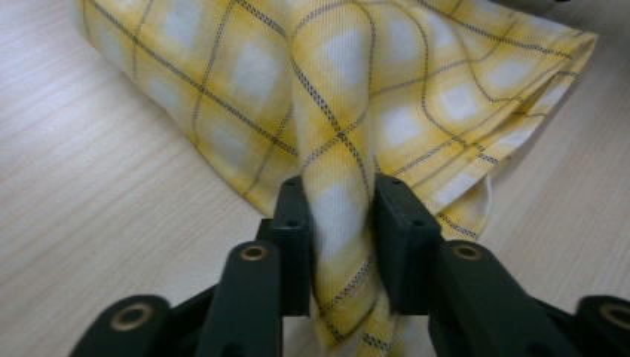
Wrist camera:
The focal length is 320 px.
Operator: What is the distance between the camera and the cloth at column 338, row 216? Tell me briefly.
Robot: Roughly 7.6 centimeters from the viewpoint.
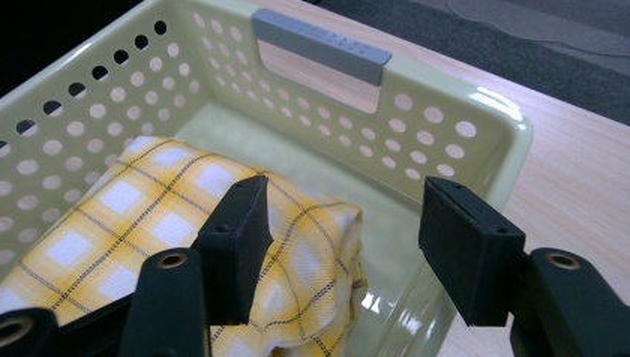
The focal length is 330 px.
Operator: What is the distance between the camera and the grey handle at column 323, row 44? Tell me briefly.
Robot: Roughly 15.4 centimeters from the viewpoint.
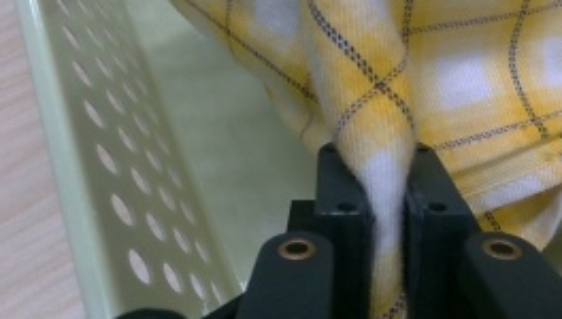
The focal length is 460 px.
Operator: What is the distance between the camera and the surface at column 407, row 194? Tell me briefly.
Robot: Roughly 8.3 centimeters from the viewpoint.
